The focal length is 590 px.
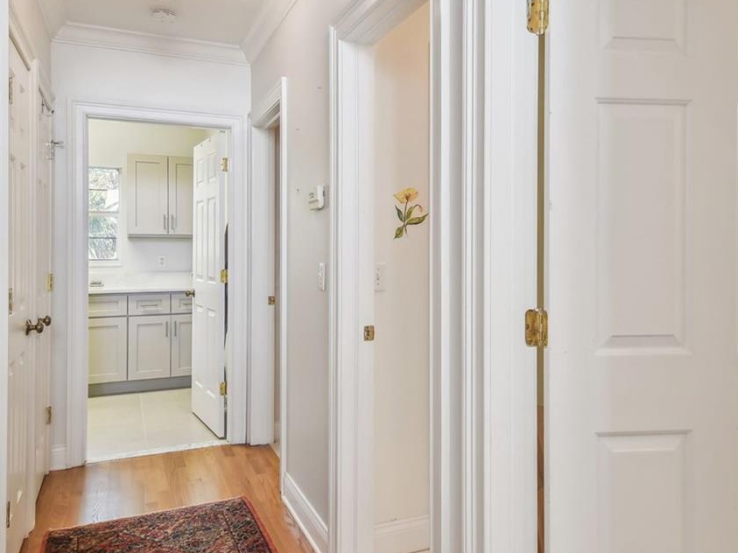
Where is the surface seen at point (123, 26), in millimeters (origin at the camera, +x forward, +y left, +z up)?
(3501, 1444, 1490)

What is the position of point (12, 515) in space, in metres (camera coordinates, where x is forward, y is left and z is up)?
(2.38, 1.33, -0.89)

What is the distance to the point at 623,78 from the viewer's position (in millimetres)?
1280

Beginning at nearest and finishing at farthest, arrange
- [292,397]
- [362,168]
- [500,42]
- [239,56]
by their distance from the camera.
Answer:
[500,42]
[362,168]
[292,397]
[239,56]

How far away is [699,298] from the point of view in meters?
1.31

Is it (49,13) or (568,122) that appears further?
(49,13)

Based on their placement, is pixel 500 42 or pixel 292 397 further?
pixel 292 397

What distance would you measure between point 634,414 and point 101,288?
4722 mm

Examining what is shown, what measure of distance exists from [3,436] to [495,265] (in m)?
1.74

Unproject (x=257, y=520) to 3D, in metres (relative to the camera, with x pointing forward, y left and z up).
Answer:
(2.81, 0.49, -1.10)

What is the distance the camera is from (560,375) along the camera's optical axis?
1.31m

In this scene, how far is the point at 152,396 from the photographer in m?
5.11

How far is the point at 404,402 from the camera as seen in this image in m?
2.47

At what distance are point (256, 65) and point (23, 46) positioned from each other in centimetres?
151

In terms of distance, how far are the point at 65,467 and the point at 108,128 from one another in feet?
9.72

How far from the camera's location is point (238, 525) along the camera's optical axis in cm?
276

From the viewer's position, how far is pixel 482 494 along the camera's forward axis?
136cm

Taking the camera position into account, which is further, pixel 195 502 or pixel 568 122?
pixel 195 502

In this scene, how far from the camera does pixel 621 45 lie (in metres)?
1.28

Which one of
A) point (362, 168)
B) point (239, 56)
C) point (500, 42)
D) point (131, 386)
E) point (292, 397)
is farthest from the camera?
point (131, 386)

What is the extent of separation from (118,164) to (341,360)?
398 cm

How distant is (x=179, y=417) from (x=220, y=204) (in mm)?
1652

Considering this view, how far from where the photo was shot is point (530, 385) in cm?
136
